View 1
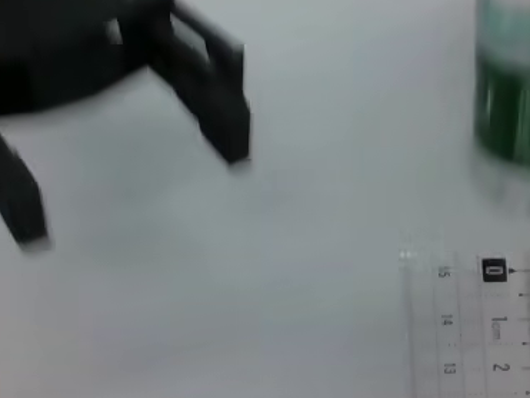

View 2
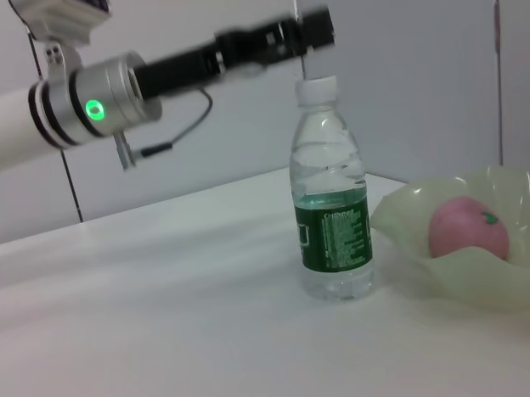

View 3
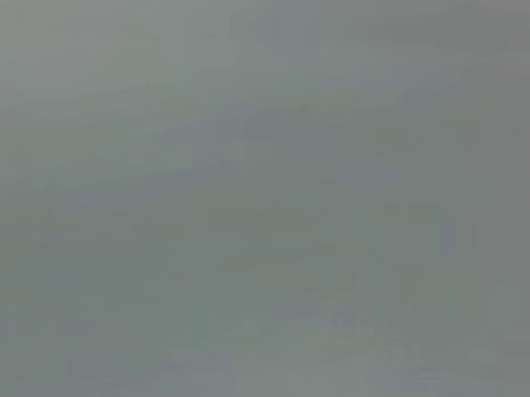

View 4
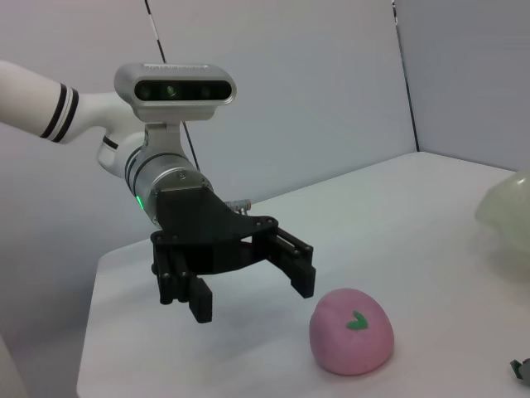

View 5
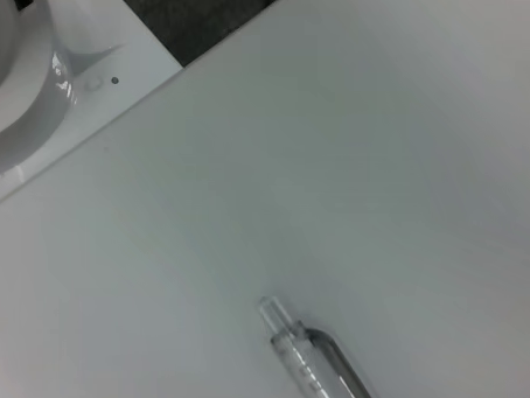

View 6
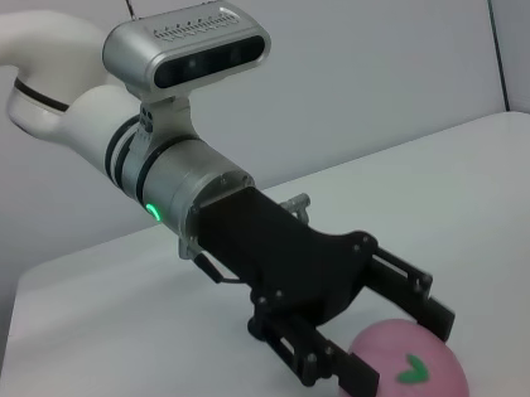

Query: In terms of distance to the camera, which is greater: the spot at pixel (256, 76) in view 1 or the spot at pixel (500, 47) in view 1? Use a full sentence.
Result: Out of the spot at pixel (256, 76) in view 1 and the spot at pixel (500, 47) in view 1, the one further from the camera is the spot at pixel (256, 76) in view 1.
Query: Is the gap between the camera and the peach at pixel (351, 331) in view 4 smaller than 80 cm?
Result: yes
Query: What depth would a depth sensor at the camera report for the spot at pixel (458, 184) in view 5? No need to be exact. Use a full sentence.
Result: From the lens, the spot at pixel (458, 184) in view 5 is about 23 cm away.
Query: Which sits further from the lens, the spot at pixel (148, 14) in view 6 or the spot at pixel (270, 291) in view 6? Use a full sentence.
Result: Between the spot at pixel (270, 291) in view 6 and the spot at pixel (148, 14) in view 6, the greater distance from the camera belongs to the spot at pixel (148, 14) in view 6.
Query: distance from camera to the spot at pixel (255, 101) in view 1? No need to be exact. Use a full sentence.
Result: The distance from the camera to the spot at pixel (255, 101) in view 1 comes out to 49 cm.
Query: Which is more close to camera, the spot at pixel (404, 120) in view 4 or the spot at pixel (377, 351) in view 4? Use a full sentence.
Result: For the spot at pixel (404, 120) in view 4 versus the spot at pixel (377, 351) in view 4, closer to the camera is the spot at pixel (377, 351) in view 4.
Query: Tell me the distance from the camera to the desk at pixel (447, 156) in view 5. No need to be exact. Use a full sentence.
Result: The picture puts the desk at pixel (447, 156) in view 5 at a depth of 23 cm.
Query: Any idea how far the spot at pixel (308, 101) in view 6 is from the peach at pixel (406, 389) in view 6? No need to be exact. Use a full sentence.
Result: The estimated distance from the peach at pixel (406, 389) in view 6 to the spot at pixel (308, 101) in view 6 is 52 cm.
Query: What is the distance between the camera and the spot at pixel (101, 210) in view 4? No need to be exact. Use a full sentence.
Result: The camera sees the spot at pixel (101, 210) in view 4 at a depth of 81 cm.
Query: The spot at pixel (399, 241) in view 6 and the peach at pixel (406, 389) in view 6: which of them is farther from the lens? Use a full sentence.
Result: Of the spot at pixel (399, 241) in view 6 and the peach at pixel (406, 389) in view 6, the one farther from the camera is the spot at pixel (399, 241) in view 6.
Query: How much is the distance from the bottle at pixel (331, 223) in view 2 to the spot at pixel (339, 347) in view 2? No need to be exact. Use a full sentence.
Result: In the real scene, the bottle at pixel (331, 223) in view 2 and the spot at pixel (339, 347) in view 2 are separated by 9 cm, point to point.
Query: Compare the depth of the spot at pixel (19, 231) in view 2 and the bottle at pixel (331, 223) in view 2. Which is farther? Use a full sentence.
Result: Comparing the spot at pixel (19, 231) in view 2 with the bottle at pixel (331, 223) in view 2, the object at greater depth is the spot at pixel (19, 231) in view 2.
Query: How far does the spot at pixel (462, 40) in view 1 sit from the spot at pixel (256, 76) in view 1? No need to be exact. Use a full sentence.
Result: A string stretched from the spot at pixel (256, 76) in view 1 to the spot at pixel (462, 40) in view 1 would measure 12 cm.
